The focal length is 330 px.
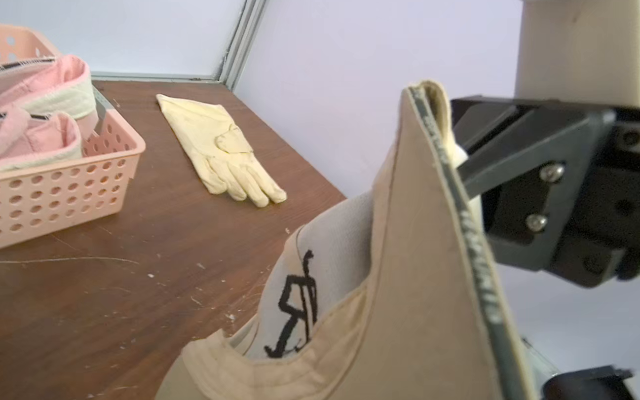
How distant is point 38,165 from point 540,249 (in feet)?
1.028

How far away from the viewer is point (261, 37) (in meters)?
0.745

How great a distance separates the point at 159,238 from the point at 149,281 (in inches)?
2.22

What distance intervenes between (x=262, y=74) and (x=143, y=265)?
55.6cm

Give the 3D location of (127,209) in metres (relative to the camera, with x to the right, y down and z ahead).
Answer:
(-0.217, 0.010, 0.345)

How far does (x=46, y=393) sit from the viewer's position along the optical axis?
0.624 feet

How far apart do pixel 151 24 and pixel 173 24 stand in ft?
0.155

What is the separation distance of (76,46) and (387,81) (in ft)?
1.680

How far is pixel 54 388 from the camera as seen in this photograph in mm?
195

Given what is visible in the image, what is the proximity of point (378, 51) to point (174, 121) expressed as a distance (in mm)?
379

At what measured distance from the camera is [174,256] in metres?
0.336

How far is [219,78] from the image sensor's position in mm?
773

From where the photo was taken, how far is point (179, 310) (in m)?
0.294

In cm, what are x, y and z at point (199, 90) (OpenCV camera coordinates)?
(-24.4, -20.3, 66.2)

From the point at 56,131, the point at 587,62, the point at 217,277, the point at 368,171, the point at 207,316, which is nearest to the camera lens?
the point at 587,62

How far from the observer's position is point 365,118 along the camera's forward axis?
68.6cm

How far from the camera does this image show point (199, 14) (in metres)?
0.631

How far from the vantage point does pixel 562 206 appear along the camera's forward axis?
0.149 metres

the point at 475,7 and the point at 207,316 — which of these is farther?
the point at 475,7

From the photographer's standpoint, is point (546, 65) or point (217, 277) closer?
point (546, 65)

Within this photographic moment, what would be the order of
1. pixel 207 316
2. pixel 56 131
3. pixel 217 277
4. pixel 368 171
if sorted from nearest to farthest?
pixel 56 131, pixel 207 316, pixel 217 277, pixel 368 171

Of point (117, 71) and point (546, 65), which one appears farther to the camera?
point (117, 71)

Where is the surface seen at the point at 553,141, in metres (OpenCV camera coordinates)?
(0.082, -0.018, 0.138)
